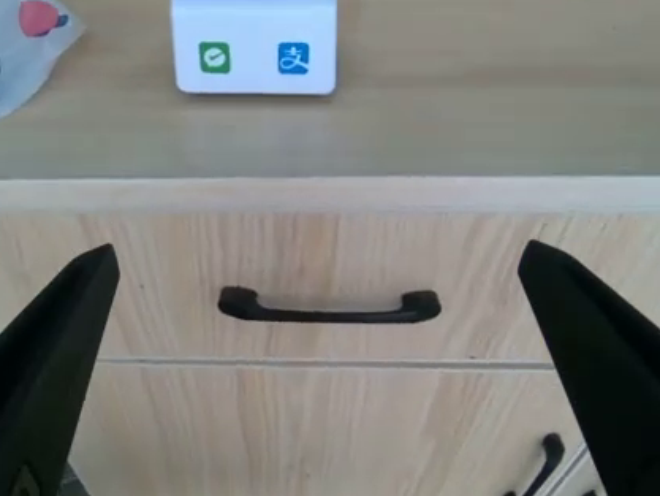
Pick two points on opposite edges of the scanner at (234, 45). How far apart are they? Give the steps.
Physical span: about 9.2 cm
Opposite edges: (173, 45), (336, 45)
Span in pixels = 336 - 173 = 163 px
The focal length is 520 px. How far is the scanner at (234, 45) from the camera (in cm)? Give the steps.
Depth = focal length * physical span / span in pixels = 520 * 9.2 / 163 = 29.3 cm
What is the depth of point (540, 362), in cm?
37.7
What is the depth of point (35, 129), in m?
0.288
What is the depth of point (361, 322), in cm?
31.3
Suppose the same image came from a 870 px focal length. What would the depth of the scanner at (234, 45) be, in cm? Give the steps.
Depth = focal length * physical span / span in pixels = 870 * 9.2 / 163 = 49.1 cm
